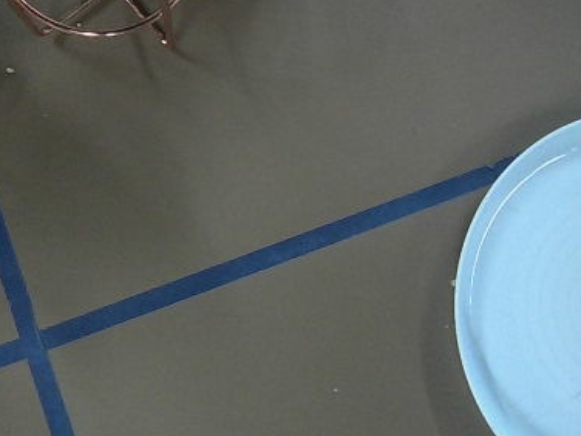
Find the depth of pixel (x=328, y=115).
The depth is 35.0 cm.
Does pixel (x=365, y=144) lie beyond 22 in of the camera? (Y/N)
N.
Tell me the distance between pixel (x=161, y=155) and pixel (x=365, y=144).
It comes to 9.9 cm.
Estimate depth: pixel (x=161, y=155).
Pixel (x=161, y=155) sits about 33.9 cm away.
